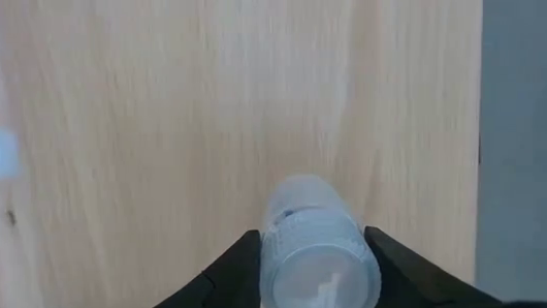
| end effector tip to the translucent bottle at [320, 280] distance | 0.03 metres. |
